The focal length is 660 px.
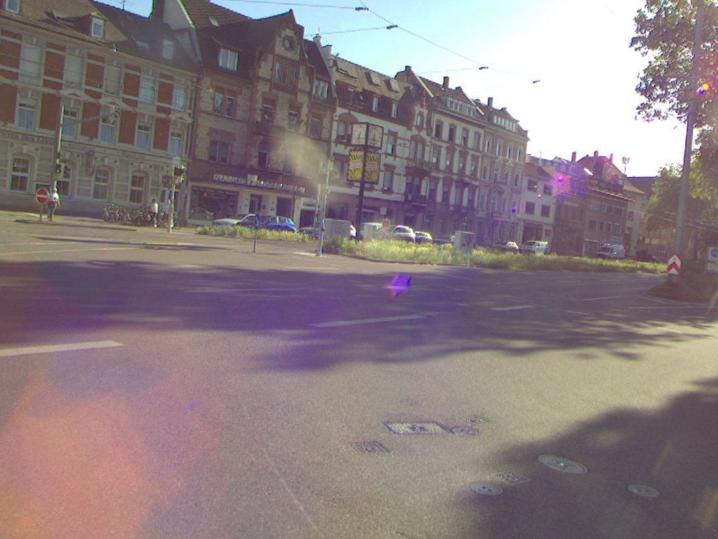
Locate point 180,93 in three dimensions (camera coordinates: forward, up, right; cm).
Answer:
(5195, 1273, -1312)

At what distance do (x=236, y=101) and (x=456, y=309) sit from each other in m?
44.8

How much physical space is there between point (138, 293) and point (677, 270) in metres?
21.2

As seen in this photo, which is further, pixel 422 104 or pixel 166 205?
pixel 422 104

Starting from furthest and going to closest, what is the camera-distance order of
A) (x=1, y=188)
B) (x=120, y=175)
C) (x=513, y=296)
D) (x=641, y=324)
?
(x=120, y=175) → (x=1, y=188) → (x=513, y=296) → (x=641, y=324)

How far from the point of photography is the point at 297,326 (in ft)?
31.9

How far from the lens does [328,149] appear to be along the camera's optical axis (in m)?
62.3

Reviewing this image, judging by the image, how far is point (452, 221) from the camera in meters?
76.5

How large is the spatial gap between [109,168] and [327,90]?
69.0 ft

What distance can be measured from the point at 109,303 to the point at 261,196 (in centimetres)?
4871

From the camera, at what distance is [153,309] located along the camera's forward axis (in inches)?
386

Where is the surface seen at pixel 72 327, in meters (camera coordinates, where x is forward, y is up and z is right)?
(8.04, -0.62, -3.15)

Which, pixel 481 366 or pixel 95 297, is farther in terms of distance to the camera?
pixel 95 297

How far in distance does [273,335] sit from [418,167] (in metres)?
64.3

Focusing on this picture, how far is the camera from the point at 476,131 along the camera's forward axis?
7808 centimetres

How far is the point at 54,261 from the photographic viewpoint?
14.8 meters

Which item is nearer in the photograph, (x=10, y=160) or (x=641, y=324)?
(x=641, y=324)

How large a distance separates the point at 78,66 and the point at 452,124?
133ft

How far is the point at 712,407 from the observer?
708 cm

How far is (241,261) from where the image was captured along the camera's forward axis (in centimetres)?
2000

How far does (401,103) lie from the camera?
70.6 meters

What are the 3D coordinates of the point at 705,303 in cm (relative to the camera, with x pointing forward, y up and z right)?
(2480, -133, 1378)

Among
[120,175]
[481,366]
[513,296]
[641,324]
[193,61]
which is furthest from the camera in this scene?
[193,61]
